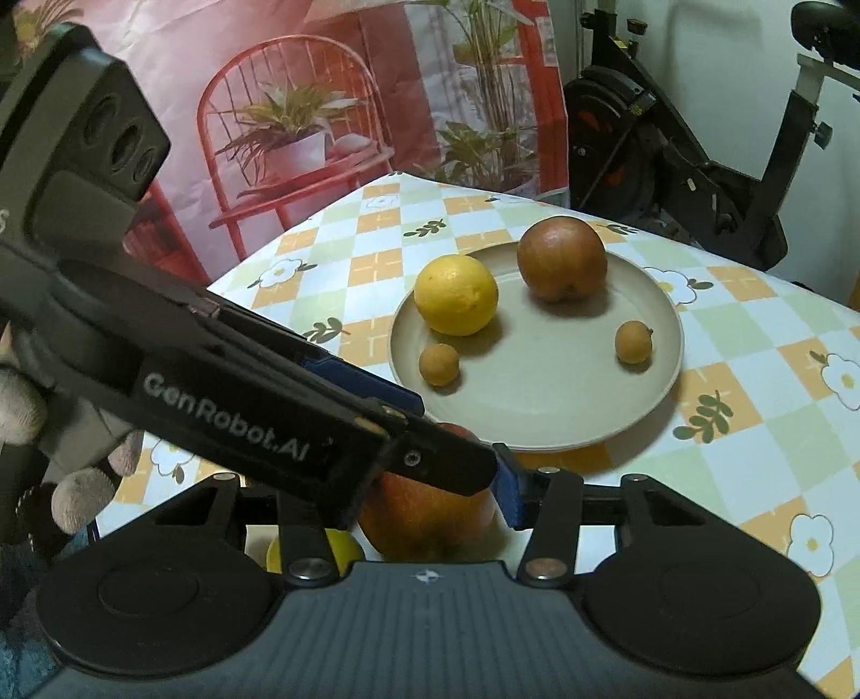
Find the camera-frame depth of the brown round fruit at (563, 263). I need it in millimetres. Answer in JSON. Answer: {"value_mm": 250}
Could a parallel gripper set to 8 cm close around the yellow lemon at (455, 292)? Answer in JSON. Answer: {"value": true}
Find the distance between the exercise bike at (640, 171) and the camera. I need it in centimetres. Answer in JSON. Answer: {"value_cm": 87.7}
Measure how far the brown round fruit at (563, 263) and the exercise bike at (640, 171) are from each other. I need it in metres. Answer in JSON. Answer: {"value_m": 0.896}
